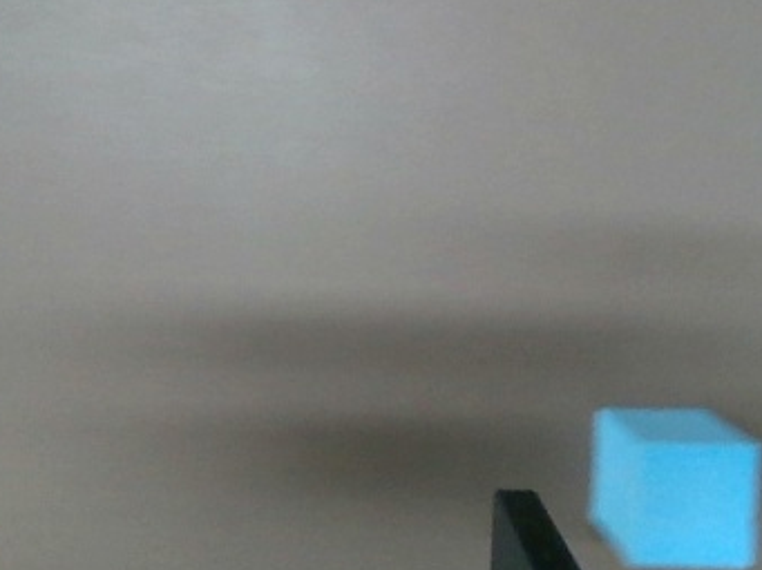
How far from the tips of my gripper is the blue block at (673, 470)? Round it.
12 inches
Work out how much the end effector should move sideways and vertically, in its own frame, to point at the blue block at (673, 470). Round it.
right by 7 inches, down by 4 inches
